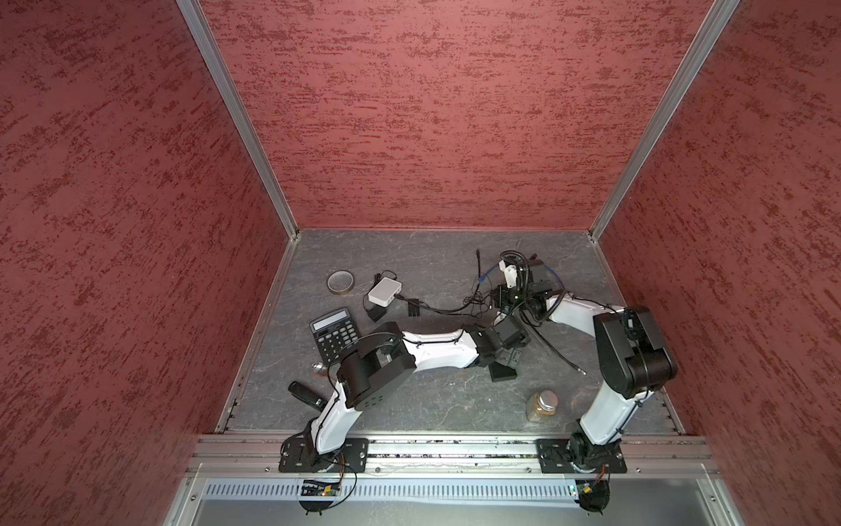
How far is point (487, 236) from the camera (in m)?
1.23
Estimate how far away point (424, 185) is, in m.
1.11
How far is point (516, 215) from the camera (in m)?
1.21
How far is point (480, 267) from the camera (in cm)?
113.1
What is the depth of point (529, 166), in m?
1.05
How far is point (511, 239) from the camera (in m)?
1.22
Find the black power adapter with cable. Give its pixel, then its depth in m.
(375, 312), 0.986 m
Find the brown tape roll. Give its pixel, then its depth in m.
(339, 282), 1.081 m
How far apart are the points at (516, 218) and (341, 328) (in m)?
0.76
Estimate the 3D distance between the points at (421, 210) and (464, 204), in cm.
16.4
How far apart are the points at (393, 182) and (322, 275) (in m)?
0.41
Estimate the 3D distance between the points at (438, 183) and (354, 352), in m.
0.72
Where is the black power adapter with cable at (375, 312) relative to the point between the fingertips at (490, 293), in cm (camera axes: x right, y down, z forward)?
-36.0, 5.8, -0.4
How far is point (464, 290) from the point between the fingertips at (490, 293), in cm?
11.2
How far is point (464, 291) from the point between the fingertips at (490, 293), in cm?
11.5
